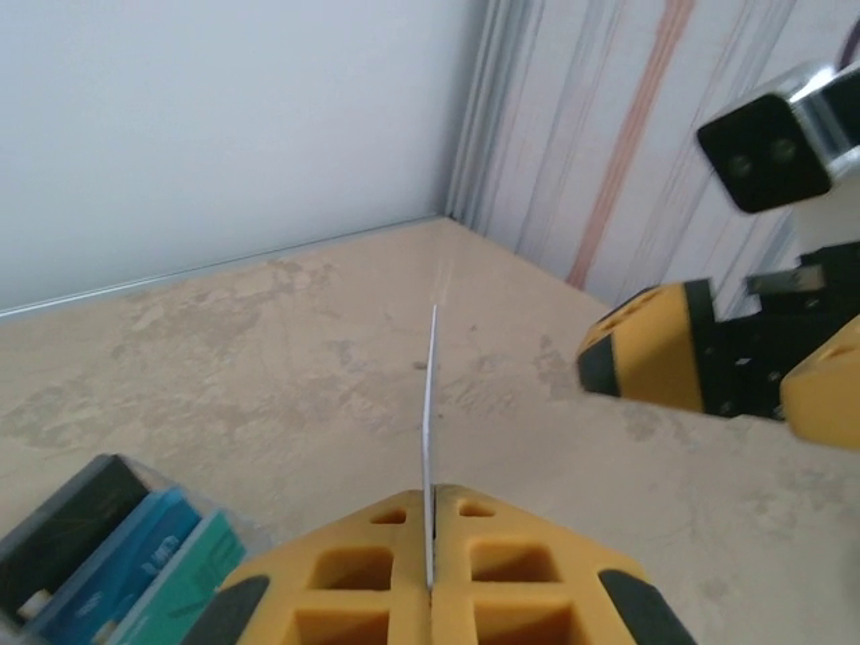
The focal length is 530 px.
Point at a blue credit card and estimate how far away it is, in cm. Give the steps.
Position in the image: (85, 610)
Opposite edges: (93, 554), (140, 596)
Size in pixels = sqrt((140 - 93)**2 + (596 - 554)**2) = 63 px
True size ~ 3.3 cm
Distance = focal length * true size / size in pixels = 530 * 3.3 / 63 = 27.8 cm
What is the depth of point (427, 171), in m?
0.947
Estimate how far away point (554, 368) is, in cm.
58.7
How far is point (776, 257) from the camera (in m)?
0.638
